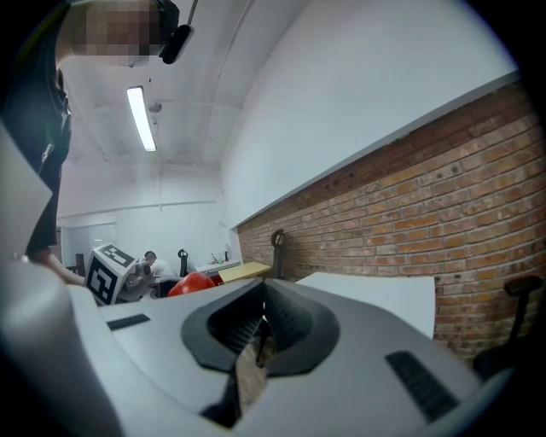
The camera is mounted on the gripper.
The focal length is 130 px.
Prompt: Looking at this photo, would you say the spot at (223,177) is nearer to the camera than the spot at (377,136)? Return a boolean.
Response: false

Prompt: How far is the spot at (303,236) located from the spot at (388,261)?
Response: 65.6 cm

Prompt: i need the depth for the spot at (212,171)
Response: 282.8 cm

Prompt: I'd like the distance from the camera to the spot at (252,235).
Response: 197.9 cm

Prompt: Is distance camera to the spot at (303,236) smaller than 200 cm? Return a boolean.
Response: true

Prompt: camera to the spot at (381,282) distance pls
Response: 50.2 cm

